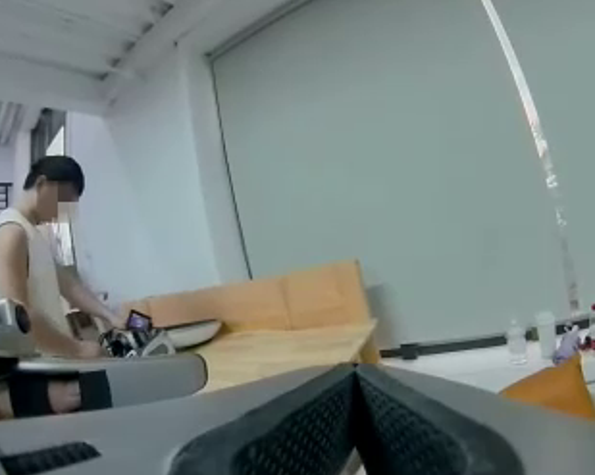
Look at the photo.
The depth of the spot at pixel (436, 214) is 1.22 m.
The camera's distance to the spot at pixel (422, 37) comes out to 1.13 m.
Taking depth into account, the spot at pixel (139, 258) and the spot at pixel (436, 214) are 2.04 m apart.
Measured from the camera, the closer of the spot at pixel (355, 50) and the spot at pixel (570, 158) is the spot at pixel (570, 158).
